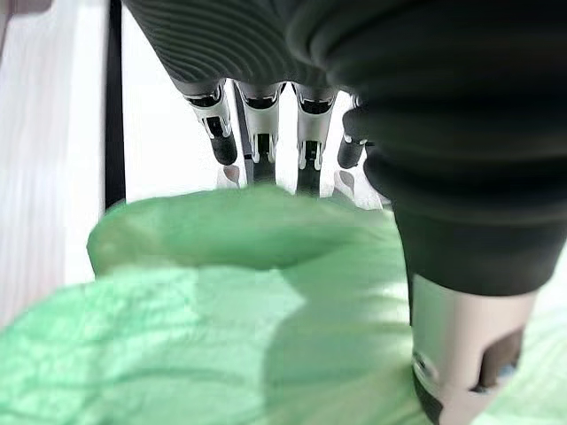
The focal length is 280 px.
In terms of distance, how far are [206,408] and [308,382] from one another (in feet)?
0.127

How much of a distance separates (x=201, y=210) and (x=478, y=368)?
0.422 ft

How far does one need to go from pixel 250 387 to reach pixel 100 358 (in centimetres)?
6.5

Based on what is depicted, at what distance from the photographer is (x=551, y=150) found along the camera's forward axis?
44mm

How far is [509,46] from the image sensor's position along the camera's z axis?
0.040 m

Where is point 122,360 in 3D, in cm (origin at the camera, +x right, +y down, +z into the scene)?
(-7.0, 5.5, 11.7)

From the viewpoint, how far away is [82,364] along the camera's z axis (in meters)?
0.116

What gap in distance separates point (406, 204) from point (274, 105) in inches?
4.10

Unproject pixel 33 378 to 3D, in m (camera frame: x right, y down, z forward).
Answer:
(-0.102, 0.060, 0.110)

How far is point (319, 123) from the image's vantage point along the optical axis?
149 millimetres

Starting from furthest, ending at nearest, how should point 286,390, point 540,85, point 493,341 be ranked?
point 286,390 > point 493,341 > point 540,85

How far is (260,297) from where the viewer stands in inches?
5.34

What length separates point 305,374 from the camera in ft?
0.359

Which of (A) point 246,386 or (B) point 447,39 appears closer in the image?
(B) point 447,39

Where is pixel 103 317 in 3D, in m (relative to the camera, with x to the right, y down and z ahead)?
(-0.085, 0.040, 0.127)

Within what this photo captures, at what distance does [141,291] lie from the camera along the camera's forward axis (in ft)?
0.446

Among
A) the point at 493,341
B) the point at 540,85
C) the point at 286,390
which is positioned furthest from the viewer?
the point at 286,390

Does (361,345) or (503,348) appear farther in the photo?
(361,345)

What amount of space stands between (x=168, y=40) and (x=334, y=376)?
0.411 feet

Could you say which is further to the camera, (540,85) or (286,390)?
(286,390)

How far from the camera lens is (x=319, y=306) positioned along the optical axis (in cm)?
13.1

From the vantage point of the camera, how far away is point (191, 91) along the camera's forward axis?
0.114 m

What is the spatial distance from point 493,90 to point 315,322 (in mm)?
105
